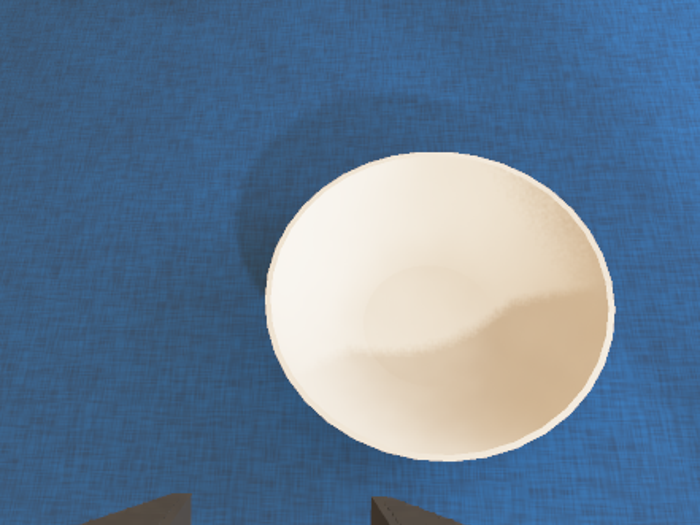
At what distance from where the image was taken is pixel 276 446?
39.1 cm

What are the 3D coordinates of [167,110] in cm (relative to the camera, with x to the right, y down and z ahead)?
(-12.9, -10.7, 50.8)

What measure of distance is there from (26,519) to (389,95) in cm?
34.8

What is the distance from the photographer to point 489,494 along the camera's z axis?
0.376 m

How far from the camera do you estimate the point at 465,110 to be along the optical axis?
49.6 cm

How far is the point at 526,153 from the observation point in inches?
18.77

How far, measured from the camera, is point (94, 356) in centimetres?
42.1

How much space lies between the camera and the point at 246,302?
43.4cm

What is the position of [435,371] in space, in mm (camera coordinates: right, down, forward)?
(47, 61, 405)

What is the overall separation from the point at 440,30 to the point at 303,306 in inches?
9.61

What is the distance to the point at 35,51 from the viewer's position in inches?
21.33

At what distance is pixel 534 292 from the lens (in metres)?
0.416
